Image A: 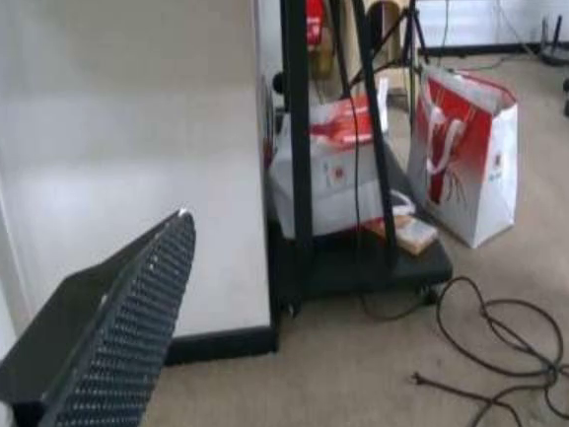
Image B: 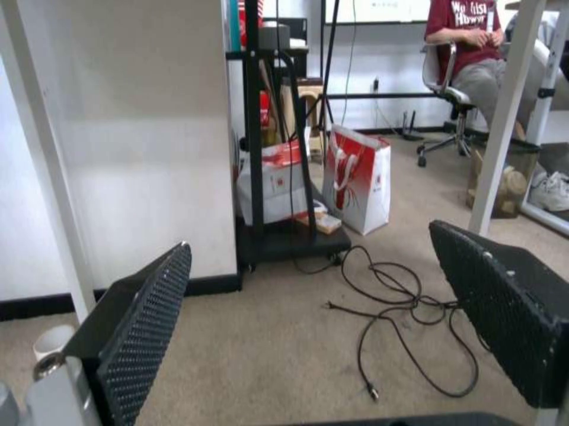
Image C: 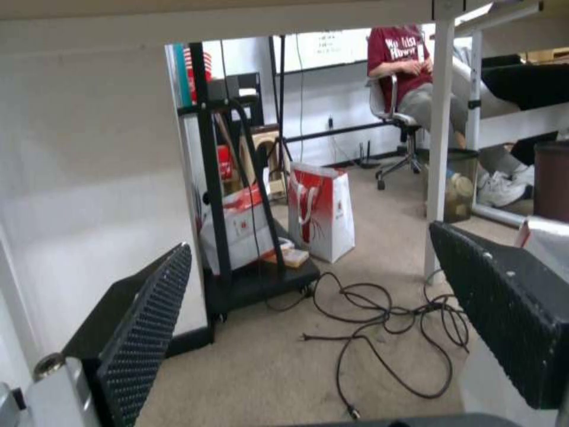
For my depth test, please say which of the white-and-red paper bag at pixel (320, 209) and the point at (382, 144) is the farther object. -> The point at (382, 144).
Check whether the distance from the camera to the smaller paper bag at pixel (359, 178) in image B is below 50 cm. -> Nope.
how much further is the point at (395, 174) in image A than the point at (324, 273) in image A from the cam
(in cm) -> 35.2 cm.
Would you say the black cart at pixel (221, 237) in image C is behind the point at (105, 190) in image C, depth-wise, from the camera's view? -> Yep.
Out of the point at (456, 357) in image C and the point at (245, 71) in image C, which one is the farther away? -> The point at (245, 71) in image C.
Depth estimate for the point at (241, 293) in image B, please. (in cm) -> 94.1 cm.
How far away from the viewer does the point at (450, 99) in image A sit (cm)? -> 125.1 cm.
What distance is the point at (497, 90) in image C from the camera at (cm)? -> 196.5 cm.
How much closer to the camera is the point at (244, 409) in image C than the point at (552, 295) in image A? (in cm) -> 39.2 cm.
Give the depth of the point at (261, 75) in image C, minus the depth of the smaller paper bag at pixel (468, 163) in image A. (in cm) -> 152.6 cm.
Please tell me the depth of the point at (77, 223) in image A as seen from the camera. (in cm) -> 90.8 cm.
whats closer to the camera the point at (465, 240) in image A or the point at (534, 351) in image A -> The point at (534, 351) in image A.
